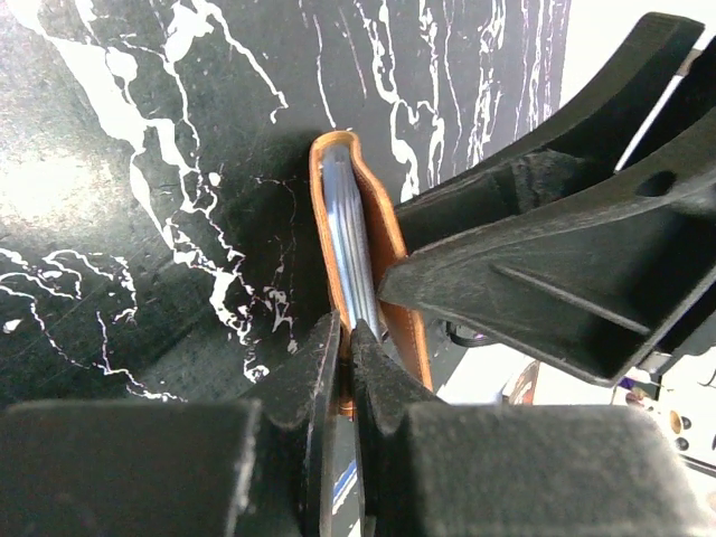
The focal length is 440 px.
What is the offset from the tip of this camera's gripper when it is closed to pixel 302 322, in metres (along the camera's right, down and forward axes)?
(-0.021, 0.005, 0.060)

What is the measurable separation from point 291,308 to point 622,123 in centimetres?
14.7

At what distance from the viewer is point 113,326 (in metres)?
0.132

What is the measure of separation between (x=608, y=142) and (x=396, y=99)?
0.112m

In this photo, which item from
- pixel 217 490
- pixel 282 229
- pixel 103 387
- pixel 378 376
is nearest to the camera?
pixel 217 490

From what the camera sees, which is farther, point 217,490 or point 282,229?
point 282,229

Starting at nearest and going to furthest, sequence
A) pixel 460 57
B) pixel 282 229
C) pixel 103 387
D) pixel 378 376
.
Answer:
pixel 378 376
pixel 103 387
pixel 282 229
pixel 460 57

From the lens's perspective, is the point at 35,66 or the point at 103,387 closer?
the point at 35,66

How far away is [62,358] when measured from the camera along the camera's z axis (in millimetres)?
121

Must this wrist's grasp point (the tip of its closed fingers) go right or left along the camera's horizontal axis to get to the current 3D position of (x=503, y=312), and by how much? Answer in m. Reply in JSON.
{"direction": "right", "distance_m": 0.052}

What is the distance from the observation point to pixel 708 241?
0.117m

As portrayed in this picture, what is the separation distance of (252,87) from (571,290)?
12.6 centimetres

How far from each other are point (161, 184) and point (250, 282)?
0.054 metres

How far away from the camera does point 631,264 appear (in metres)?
0.131

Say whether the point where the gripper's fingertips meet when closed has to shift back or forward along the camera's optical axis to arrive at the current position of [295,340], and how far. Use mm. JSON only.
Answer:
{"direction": "forward", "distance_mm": 59}

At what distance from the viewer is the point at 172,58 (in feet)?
0.418

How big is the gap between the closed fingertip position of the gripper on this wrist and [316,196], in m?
0.048

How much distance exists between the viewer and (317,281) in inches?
8.31

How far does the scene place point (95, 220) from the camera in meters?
0.120

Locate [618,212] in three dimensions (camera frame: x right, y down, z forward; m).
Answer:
(0.071, -0.016, 0.115)

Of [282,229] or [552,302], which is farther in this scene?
[282,229]

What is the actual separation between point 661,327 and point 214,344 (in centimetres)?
14.8

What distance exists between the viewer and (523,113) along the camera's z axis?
16.52 inches

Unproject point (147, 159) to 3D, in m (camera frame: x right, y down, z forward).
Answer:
(-0.060, -0.033, 0.128)

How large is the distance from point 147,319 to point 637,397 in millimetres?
3038

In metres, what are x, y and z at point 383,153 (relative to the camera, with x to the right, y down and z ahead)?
(0.018, -0.063, 0.233)

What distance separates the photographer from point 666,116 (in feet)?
0.481
